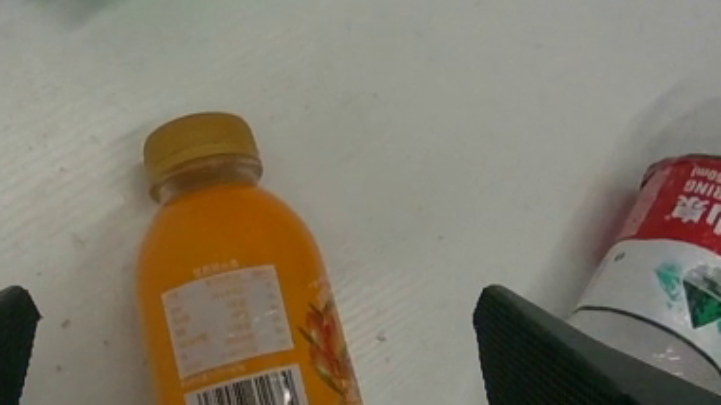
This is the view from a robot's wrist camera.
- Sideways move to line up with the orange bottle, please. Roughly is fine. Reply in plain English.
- Probably 5mm to the left.
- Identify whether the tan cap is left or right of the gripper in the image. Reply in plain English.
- Going by the photo, left.
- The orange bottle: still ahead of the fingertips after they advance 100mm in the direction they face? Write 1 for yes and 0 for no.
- 0
